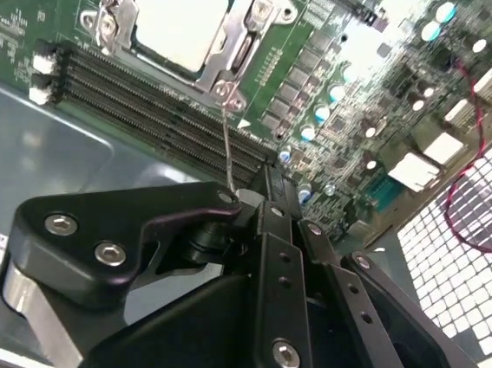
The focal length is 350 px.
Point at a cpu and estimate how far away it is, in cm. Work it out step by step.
Position in the image: (181, 29)
Endpoints: (136, 35), (214, 35)
Span in the image = 214 − 136 = 78 px
Actual span ≈ 4.3 cm
Depth = focal length × actual span / span in the image = 350 × 4.3 / 78 = 19.3 cm
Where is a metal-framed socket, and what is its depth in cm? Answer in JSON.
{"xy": [235, 50], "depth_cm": 18.7}
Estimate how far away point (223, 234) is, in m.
0.112
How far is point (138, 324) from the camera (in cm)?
6.7
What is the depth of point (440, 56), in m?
0.181
